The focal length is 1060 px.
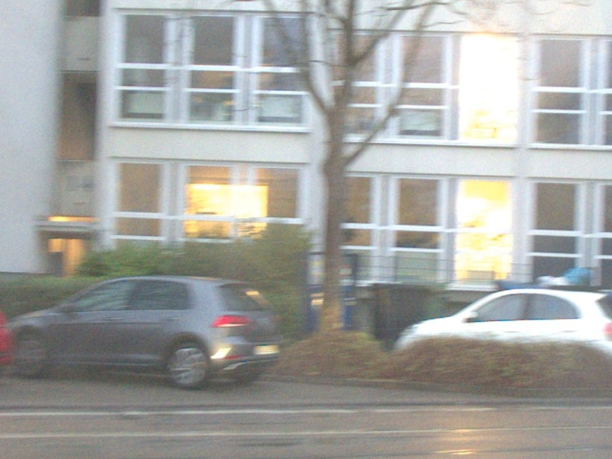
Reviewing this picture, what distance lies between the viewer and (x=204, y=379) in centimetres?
1391

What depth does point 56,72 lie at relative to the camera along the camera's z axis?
28.1 metres

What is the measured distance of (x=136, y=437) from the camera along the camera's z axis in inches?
362

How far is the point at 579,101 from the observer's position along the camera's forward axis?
33.0 m

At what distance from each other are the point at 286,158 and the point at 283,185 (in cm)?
547

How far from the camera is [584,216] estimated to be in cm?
2851

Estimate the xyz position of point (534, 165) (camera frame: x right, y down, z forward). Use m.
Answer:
(6.13, -1.63, 28.53)

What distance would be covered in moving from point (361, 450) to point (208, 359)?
5075 mm

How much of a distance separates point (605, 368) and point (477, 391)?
86.1 inches

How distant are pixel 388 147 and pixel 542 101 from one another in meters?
4.41

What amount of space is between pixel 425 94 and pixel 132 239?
39.4 feet

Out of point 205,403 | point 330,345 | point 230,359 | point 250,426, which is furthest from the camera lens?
point 330,345

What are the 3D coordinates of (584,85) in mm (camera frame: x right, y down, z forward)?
(7467, -3688, 28620)

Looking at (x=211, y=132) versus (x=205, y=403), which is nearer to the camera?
(x=205, y=403)

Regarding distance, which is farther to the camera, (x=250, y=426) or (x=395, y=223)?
(x=395, y=223)

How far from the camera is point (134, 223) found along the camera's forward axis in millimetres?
30257

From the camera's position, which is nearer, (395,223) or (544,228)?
(395,223)

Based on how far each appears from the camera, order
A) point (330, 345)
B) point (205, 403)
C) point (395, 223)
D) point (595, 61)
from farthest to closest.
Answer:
point (595, 61) → point (395, 223) → point (330, 345) → point (205, 403)

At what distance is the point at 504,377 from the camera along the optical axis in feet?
49.4

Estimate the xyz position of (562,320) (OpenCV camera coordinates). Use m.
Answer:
(4.12, 1.39, 17.04)

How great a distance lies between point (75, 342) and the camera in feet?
48.2

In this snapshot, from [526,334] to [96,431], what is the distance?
9430 millimetres

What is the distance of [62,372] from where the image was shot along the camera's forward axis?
51.9ft
